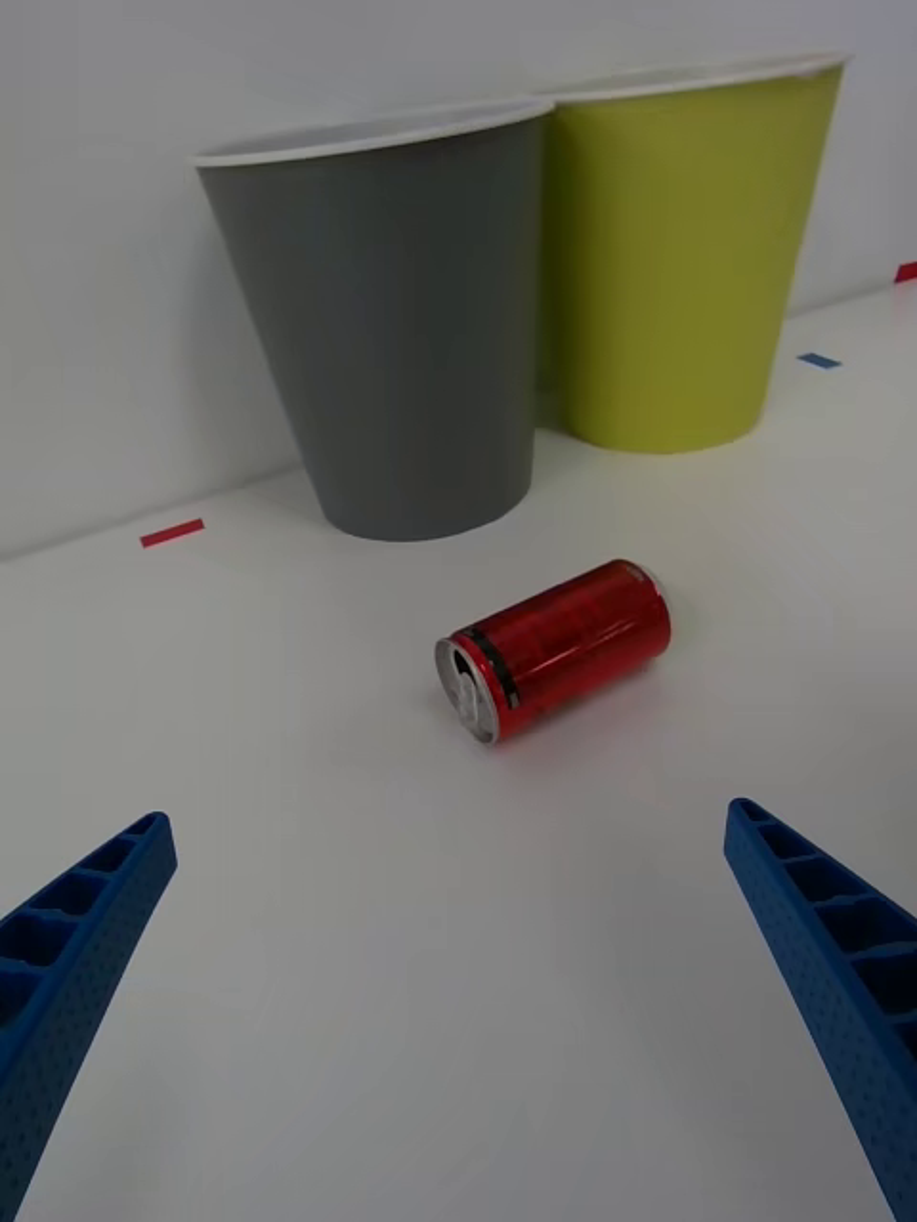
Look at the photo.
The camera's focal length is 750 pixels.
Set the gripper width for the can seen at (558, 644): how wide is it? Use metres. about 0.051 metres
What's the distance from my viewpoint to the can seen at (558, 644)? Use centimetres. about 32.6 centimetres
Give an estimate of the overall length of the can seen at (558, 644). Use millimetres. about 108 millimetres
